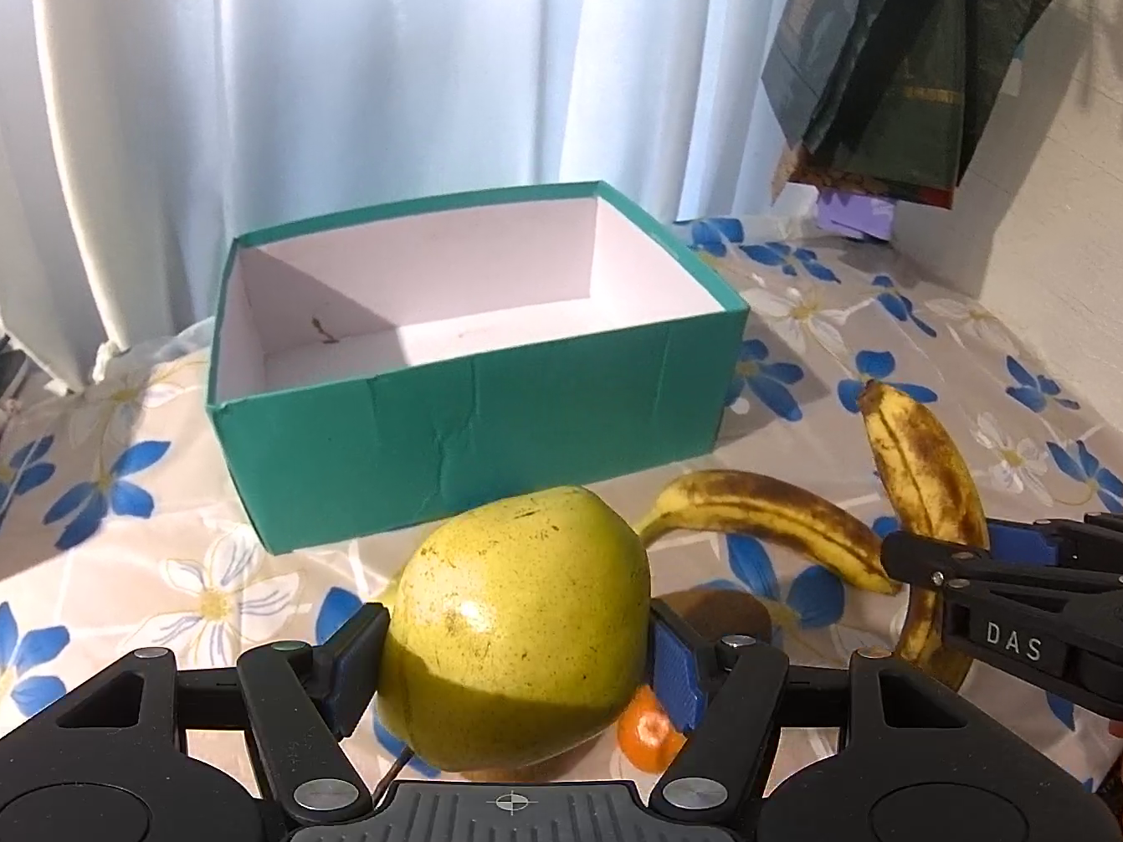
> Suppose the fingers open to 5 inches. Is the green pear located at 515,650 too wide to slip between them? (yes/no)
no
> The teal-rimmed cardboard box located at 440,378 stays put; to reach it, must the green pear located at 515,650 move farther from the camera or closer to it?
farther
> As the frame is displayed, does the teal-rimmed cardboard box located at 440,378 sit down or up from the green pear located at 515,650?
up
